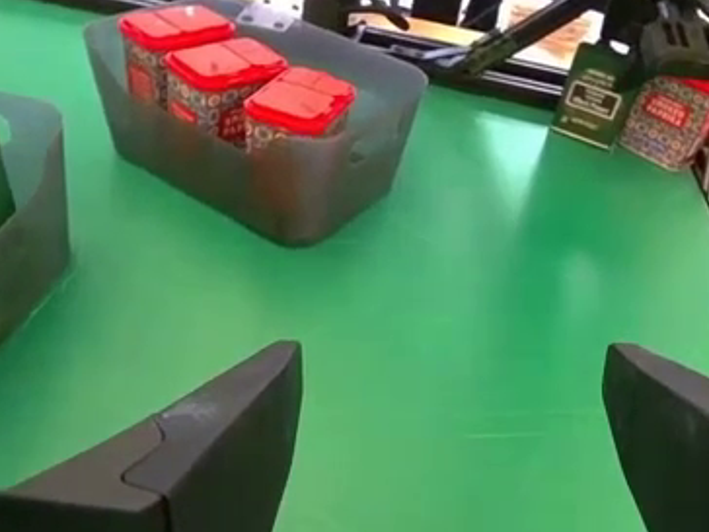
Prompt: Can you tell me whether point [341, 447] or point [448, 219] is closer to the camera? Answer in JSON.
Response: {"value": "point [341, 447]"}

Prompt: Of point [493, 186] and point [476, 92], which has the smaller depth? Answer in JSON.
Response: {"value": "point [493, 186]"}

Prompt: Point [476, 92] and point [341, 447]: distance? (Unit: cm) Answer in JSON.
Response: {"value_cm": 41.4}

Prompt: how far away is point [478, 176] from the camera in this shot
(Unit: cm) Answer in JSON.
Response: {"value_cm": 48.9}

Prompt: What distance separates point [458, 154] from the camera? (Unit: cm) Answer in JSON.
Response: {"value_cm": 51.2}

